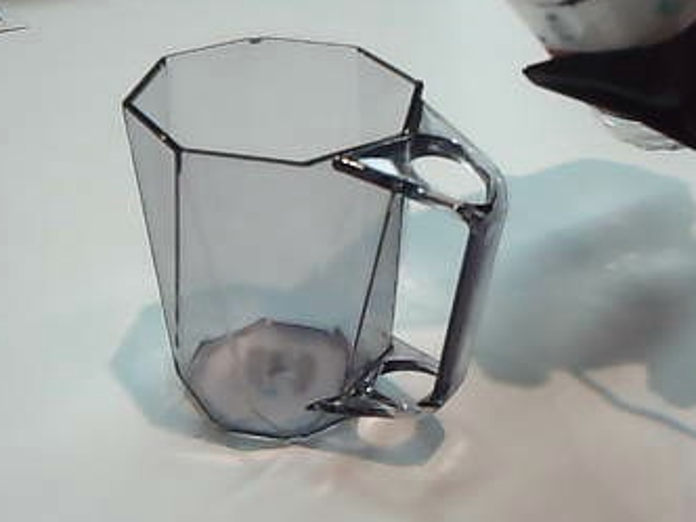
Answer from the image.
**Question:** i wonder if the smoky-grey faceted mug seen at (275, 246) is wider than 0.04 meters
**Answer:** yes

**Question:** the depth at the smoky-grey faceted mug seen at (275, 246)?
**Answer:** From the lens, the smoky-grey faceted mug seen at (275, 246) is about 25.0 centimeters away.

